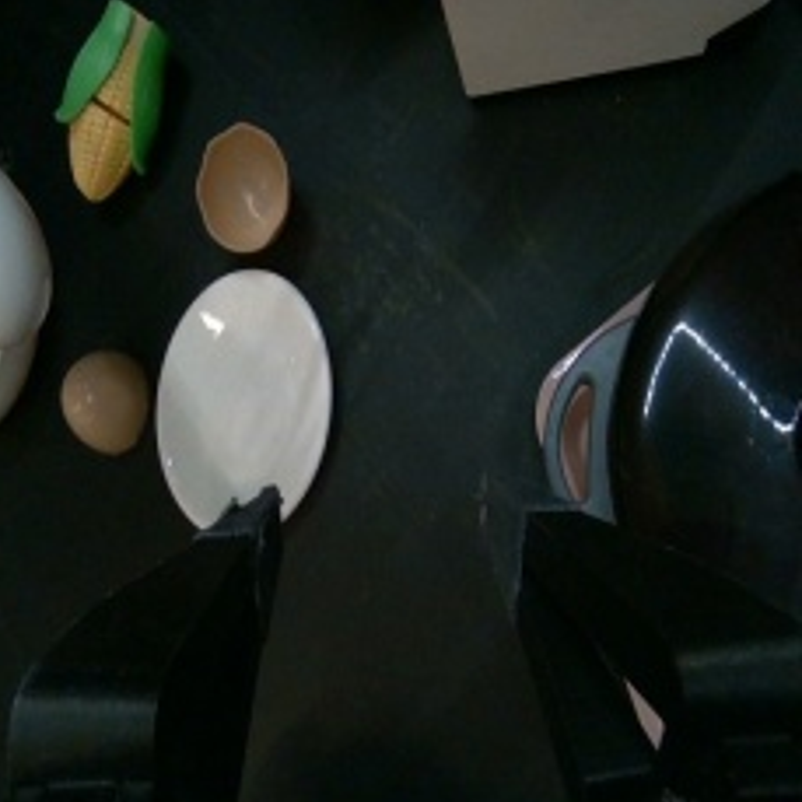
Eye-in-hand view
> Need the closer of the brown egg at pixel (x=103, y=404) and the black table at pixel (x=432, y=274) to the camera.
the black table
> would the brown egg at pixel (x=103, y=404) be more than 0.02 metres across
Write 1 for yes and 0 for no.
1
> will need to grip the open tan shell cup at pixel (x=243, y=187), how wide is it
approximately 4.6 centimetres
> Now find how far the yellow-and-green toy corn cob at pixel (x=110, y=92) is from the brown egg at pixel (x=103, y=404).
approximately 12.3 centimetres
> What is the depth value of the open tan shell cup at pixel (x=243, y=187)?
approximately 26.7 centimetres
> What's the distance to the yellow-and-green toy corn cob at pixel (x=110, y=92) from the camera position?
approximately 28.7 centimetres
